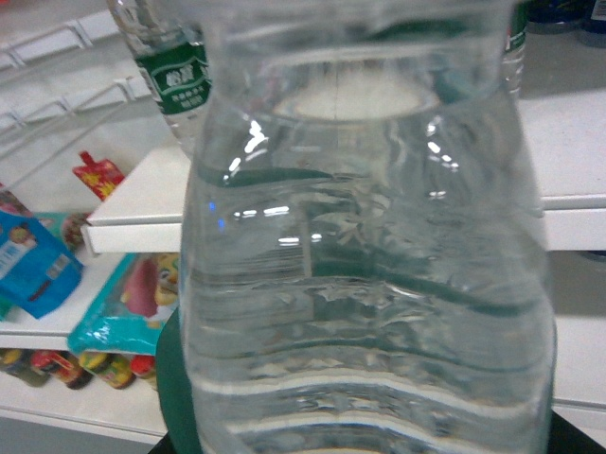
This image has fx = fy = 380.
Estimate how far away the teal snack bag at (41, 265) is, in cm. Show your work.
Real span ≈ 16.5 cm
Edge pixels: (41, 224), (41, 316)
Span in the image = 316 − 224 = 92 px
Depth = focal length × real span / span in the image = 380 × 16.5 / 92 = 68.2 cm
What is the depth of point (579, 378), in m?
0.436
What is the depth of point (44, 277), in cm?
66.9
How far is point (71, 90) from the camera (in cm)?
67.8
